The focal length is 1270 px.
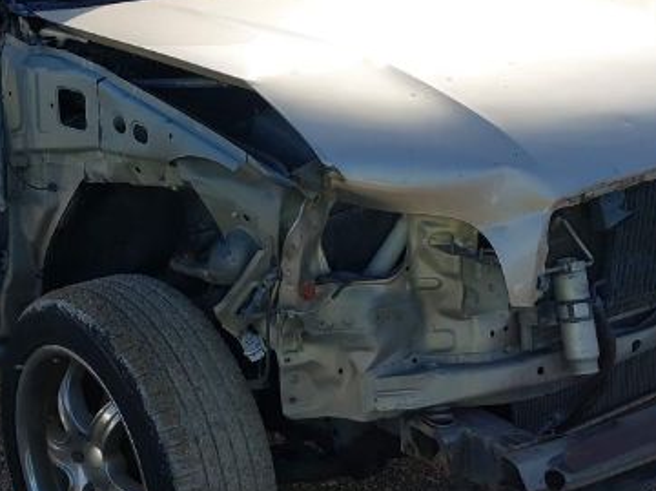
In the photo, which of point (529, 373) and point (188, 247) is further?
point (188, 247)

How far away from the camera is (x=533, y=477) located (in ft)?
8.68

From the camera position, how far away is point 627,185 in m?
2.75

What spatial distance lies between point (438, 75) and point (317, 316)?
0.61 m

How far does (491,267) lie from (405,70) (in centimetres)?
50

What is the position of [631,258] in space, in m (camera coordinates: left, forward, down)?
(-0.69, 2.98, 0.03)

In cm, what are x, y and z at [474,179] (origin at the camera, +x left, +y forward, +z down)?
(-29, 253, -13)

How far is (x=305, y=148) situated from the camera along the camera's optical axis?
9.14ft

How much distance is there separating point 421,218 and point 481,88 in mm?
343

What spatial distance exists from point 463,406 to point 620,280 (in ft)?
1.68

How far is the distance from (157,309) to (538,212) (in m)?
0.90

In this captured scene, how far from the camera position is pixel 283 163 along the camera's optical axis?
2.80 metres

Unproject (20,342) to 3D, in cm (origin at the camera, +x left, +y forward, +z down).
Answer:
(77, 314, 24)

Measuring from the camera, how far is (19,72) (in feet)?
10.6

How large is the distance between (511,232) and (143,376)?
85 cm

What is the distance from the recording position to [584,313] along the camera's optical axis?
8.92ft

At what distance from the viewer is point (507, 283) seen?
2.58 m

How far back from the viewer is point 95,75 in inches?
119

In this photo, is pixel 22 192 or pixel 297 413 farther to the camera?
pixel 22 192

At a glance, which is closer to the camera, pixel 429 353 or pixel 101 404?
pixel 429 353

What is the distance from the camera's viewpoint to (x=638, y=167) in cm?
271
